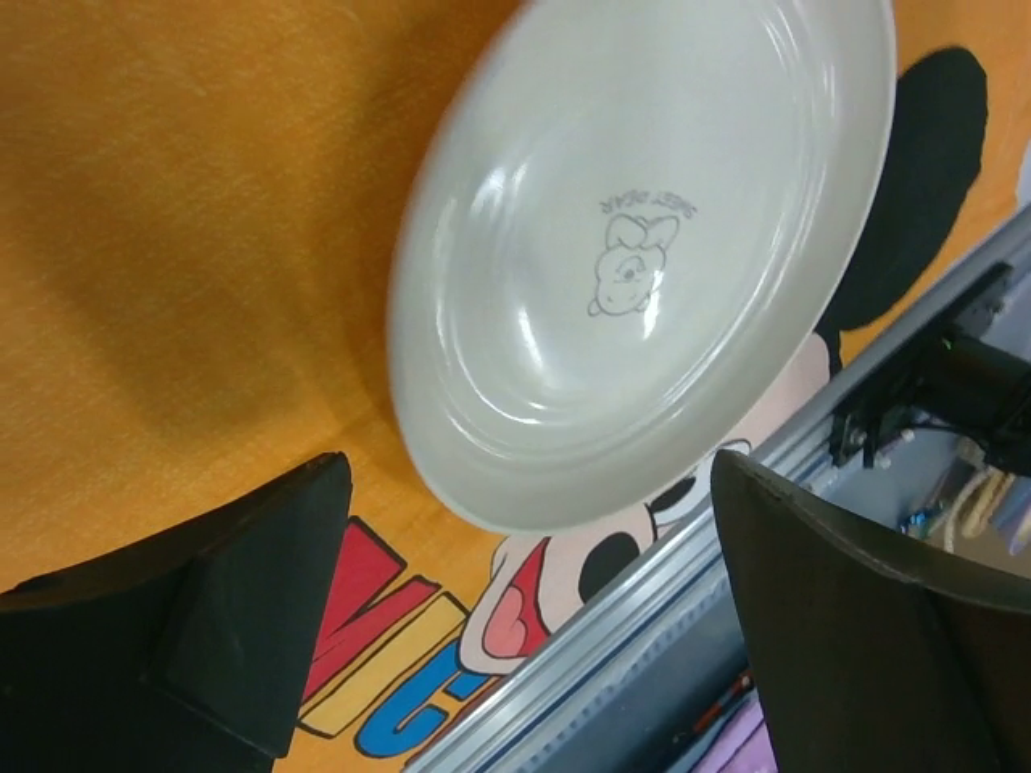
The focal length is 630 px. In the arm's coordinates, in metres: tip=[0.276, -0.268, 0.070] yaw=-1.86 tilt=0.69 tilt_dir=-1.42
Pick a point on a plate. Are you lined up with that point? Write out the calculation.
Plate: at (646, 186)
Where the gripper would land, going straight down: (448, 396)
Gap right in the image ≈ 0.079 m
Gap up in the image ≈ 0.041 m
Image right, in the arm's axes = (cos(yaw), sin(yaw)) = (cos(-1.86), sin(-1.86)) = (-0.285, -0.958)
Image up, in the arm's axes = (-sin(yaw), cos(yaw)) = (0.958, -0.285)
Move = gap right × image right + gap up × image up = 0.079 × (-0.285, -0.958) + 0.041 × (0.958, -0.285) = (0.017, -0.087) m
Goal = tip + move = (0.276, -0.268) + (0.017, -0.087) = (0.293, -0.355) m
Length of the move = √(0.017² + (-0.087)²) = 0.089 m
Lined up (within 0.02 m)? 0.089 ≥ 0.02, so no
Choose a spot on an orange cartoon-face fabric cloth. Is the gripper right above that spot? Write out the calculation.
Orange cartoon-face fabric cloth: at (210, 160)
Where the gripper would land, going straight down: (448, 396)
Gap right in the image ≈ -0.041 m
Gap up in the image ≈ 0.069 m
Image right, in the arm's axes = (cos(yaw), sin(yaw)) = (cos(-1.86), sin(-1.86)) = (-0.285, -0.958)
Image up, in the arm's axes = (-sin(yaw), cos(yaw)) = (0.958, -0.285)
Move = gap right × image right + gap up × image up = -0.041 × (-0.285, -0.958) + 0.069 × (0.958, -0.285) = (0.078, 0.020) m
Goal = tip + move = (0.276, -0.268) + (0.078, 0.020) = (0.354, -0.248) m
Length of the move = √(0.078² + 0.020²) = 0.081 m
Lined up (within 0.02 m)? 0.081 ≥ 0.02, so no
